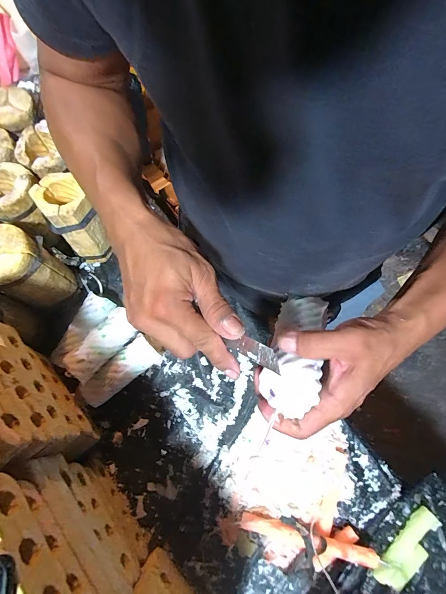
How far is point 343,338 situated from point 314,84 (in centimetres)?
17.1

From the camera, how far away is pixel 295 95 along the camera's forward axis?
17.0 centimetres

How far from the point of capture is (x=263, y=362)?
231 millimetres

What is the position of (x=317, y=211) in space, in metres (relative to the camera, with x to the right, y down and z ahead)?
(0.075, -0.068, 0.235)

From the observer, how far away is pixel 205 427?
508mm

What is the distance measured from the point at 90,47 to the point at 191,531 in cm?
62.4

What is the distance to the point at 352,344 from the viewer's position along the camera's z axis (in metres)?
0.230

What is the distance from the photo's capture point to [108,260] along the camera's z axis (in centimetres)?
59.7

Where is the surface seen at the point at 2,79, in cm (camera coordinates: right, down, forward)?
(-54.6, -54.1, 73.7)

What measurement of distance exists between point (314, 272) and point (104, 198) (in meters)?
0.211

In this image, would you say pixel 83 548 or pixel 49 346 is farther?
pixel 49 346

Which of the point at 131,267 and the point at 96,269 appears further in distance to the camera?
the point at 96,269

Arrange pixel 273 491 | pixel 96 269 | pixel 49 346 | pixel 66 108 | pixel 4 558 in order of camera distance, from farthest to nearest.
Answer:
pixel 96 269, pixel 49 346, pixel 273 491, pixel 66 108, pixel 4 558

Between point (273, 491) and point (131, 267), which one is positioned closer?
point (131, 267)

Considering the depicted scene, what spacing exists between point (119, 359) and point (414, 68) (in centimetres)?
49.6

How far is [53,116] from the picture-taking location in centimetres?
32.3

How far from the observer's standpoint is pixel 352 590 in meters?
0.436

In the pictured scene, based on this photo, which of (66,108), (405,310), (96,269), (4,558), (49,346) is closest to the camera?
(4,558)

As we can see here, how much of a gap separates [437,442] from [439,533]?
0.916 metres

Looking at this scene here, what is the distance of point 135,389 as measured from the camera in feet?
1.730

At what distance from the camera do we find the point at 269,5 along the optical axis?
14.1 centimetres

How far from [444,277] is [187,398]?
0.413 m

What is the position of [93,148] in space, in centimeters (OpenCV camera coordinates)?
(-12.9, -14.8, 29.5)
